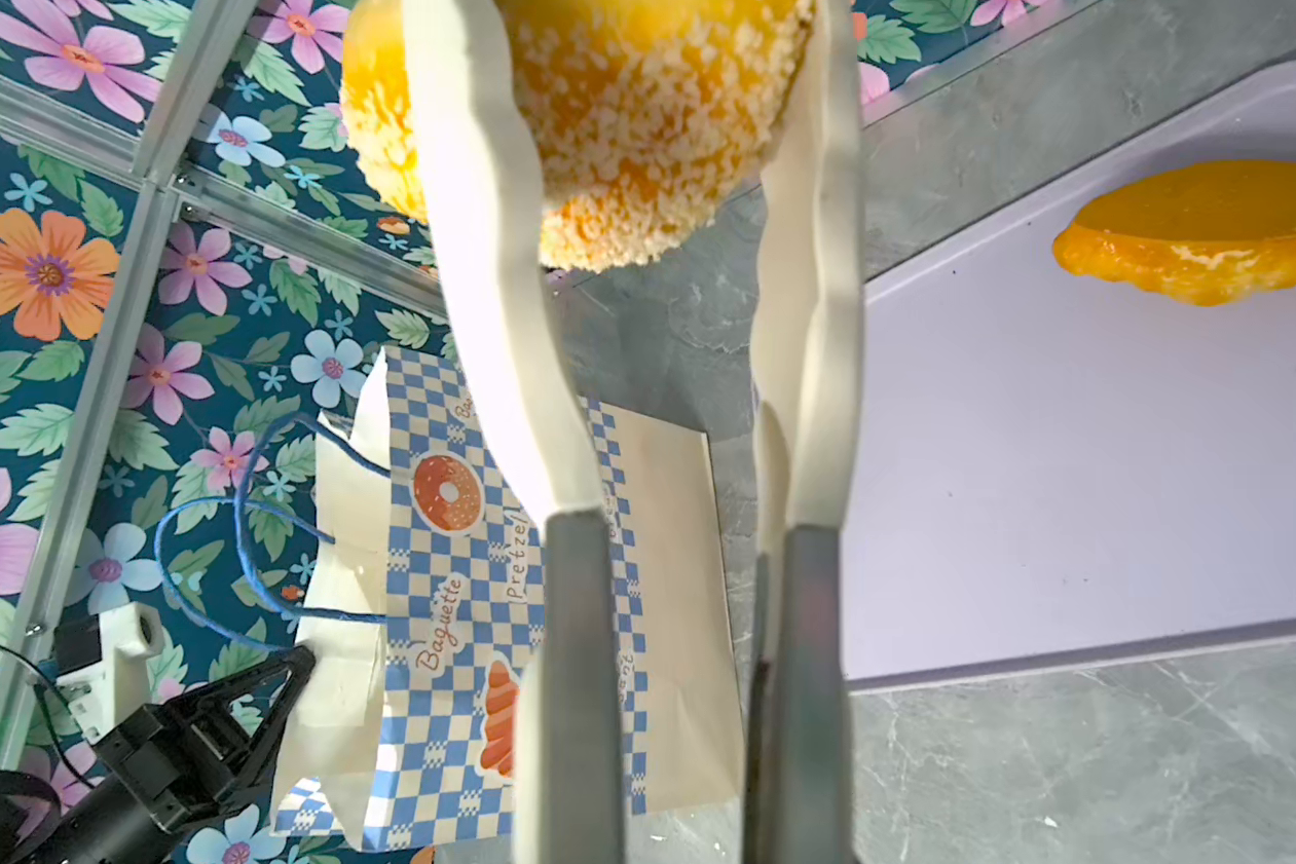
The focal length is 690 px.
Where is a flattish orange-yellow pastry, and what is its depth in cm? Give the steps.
Location: (1221, 230)
Edge pixels: (1221, 162), (1252, 291)
Apparent span = sqrt((1252 - 1221)^2 + (291 - 162)^2) = 133 px
True span: about 6.7 cm
Distance from the camera = focal length * true span / apparent span = 690 * 6.7 / 133 = 34.8 cm
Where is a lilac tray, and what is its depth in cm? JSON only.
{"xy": [1145, 475], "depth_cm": 37.2}
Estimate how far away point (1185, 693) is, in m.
0.342
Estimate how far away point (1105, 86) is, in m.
0.436
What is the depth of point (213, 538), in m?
0.736
